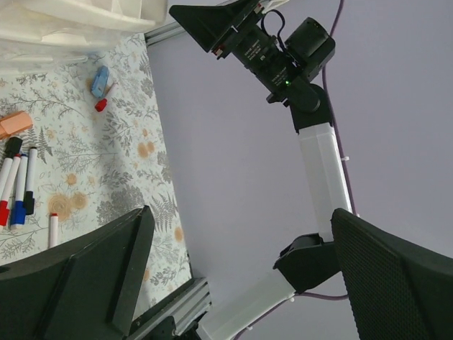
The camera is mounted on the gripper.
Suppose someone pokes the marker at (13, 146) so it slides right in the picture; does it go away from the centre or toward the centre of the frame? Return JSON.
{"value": "toward the centre"}
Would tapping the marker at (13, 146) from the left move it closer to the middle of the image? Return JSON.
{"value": "yes"}
